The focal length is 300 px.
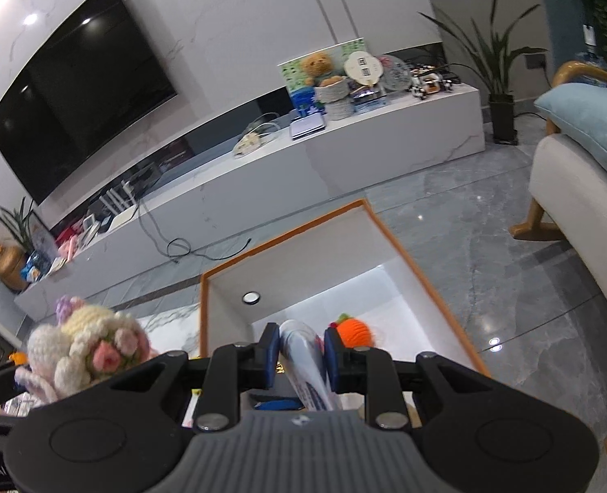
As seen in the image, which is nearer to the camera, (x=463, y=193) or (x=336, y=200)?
(x=463, y=193)

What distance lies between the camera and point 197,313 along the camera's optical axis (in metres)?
0.501

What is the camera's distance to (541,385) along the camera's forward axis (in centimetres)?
49.2

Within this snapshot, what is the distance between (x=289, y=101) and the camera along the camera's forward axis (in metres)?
1.337

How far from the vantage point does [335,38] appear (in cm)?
110.3

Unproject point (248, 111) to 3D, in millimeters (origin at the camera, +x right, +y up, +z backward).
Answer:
(-263, 654, -1360)

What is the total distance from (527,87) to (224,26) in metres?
1.606

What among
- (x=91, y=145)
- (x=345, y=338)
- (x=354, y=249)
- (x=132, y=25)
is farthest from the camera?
(x=91, y=145)

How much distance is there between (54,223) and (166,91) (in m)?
1.318

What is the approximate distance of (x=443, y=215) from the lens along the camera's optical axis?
101.6 centimetres

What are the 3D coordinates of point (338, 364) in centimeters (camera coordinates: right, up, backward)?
(1.1, -3.8, -9.3)

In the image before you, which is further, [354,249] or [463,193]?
[463,193]

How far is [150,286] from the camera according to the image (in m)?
1.430

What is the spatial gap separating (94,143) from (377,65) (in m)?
1.390

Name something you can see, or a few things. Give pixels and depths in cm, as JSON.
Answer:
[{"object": "white tube", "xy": [308, 368], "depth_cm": 11.7}, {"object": "open orange box", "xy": [410, 267], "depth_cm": 26.4}, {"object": "long white TV bench", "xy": [308, 157], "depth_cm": 121.2}, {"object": "orange crochet fruit", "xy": [354, 332], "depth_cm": 31.4}]

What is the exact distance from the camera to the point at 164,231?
1.394 m

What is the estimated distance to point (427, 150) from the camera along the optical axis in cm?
119.7

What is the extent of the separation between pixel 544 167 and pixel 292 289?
58.9 cm
